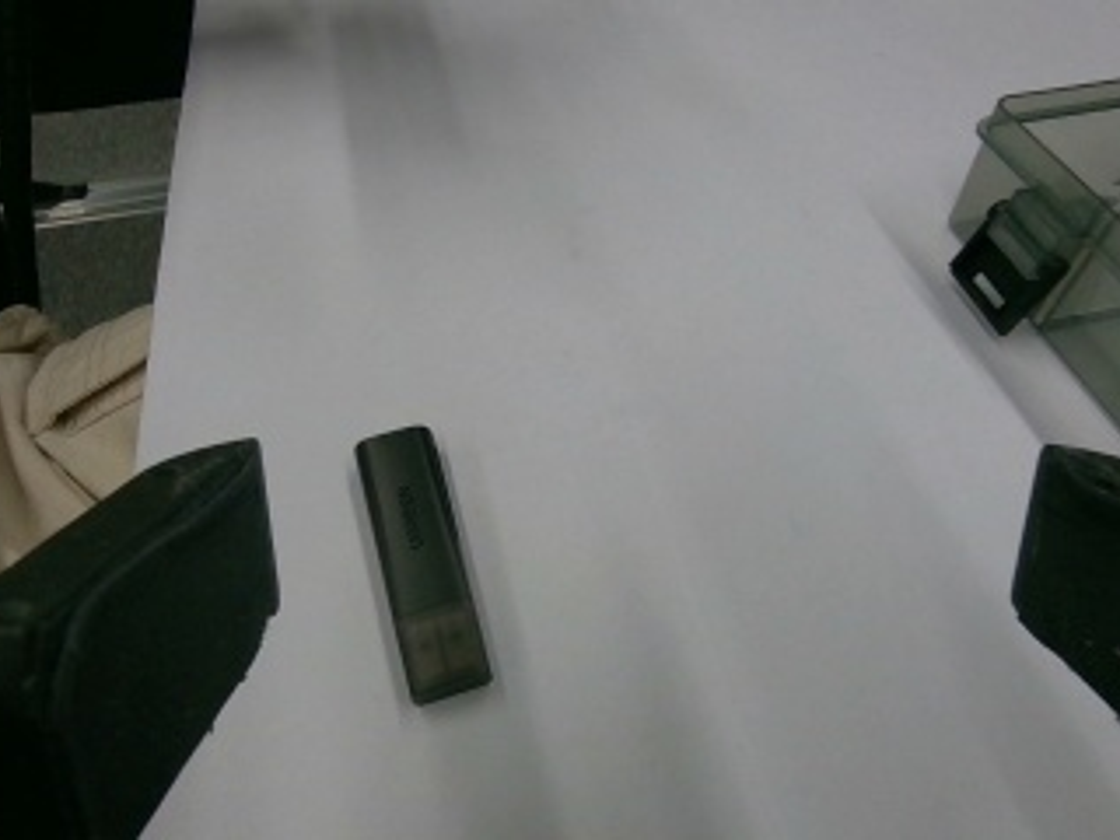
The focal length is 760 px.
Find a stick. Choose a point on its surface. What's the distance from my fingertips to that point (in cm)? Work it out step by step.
Where the fingertips would meet: at (636, 463), depth ≈ 11.2 cm
Stick: at (421, 565), depth ≈ 16.0 cm
Ahead = object depth - fingertip depth = 16.0 - 11.2 = 4.8 cm
Right of the fingertips ≈ -4.1 cm
Down from the fingertips ≈ 2.4 cm
Straight-line distance = √(ahead² + right² + down²) = √(4.8² + (-4.1)² + 2.4²) = 6.8 cm
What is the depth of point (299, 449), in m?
0.189
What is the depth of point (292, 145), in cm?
27.0
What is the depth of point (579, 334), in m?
0.212
